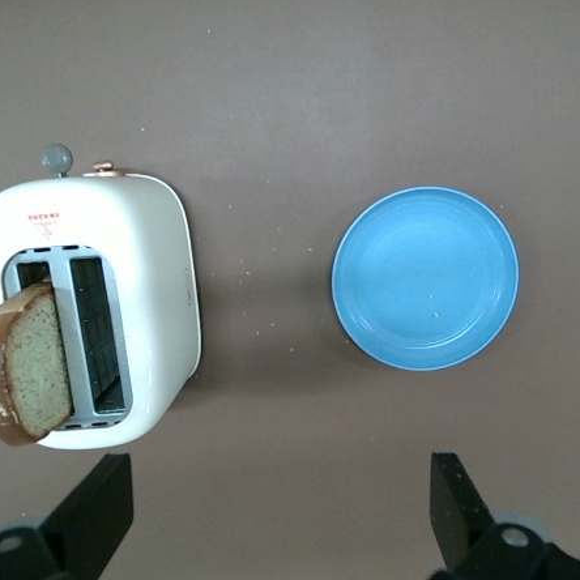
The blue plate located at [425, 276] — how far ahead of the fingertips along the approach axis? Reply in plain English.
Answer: 39.2 centimetres in the pointing direction.
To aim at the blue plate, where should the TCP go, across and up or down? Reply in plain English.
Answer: You'd go 12.9 centimetres to the right and 2.4 centimetres up.
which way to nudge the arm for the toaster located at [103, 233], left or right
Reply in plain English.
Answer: Should be left.
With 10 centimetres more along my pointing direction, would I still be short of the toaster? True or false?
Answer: true
